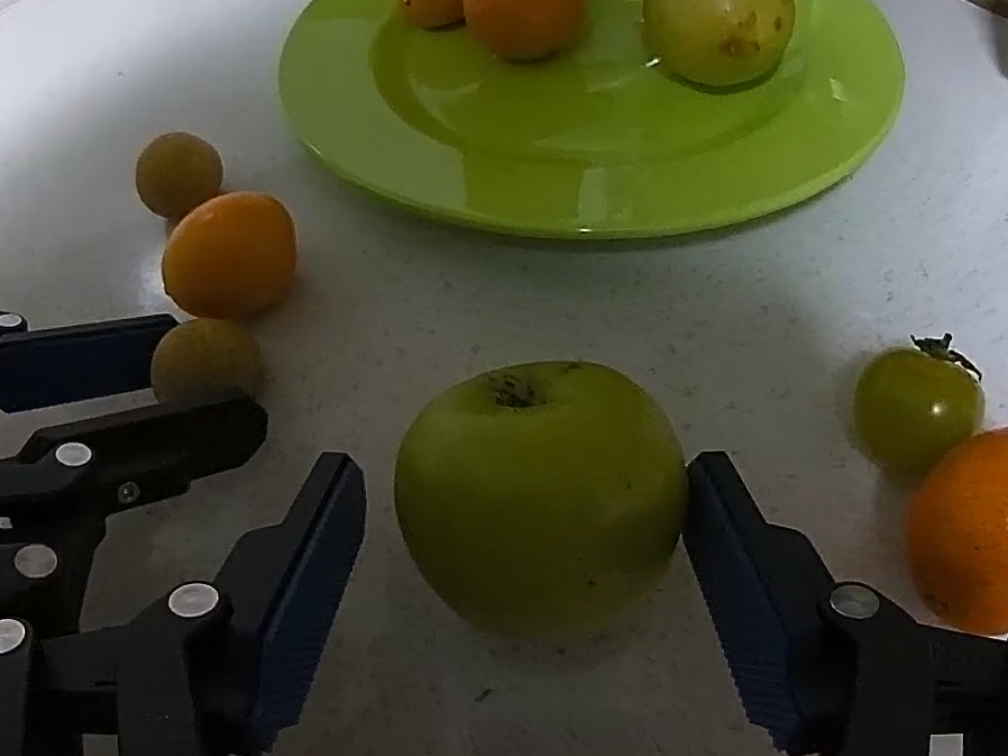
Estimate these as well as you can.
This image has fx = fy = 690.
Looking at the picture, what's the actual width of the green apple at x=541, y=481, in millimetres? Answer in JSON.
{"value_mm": 45}
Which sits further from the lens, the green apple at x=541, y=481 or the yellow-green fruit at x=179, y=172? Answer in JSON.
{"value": "yellow-green fruit"}
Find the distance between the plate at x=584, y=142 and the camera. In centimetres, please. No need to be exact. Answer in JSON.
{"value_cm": 21}
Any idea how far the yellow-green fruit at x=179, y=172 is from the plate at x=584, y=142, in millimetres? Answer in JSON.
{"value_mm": 126}
